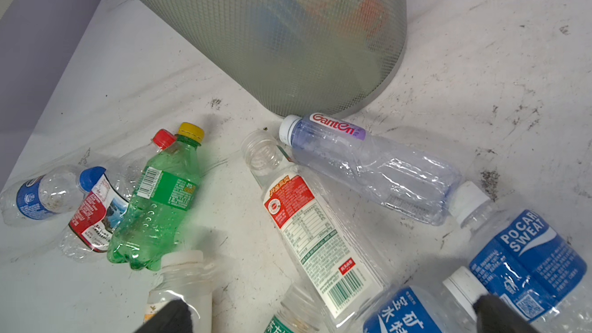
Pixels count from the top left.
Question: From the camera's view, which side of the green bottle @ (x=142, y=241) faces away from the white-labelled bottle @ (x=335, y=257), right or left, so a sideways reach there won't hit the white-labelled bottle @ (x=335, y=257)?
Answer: left

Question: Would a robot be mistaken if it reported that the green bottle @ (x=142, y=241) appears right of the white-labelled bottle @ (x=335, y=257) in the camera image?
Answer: yes

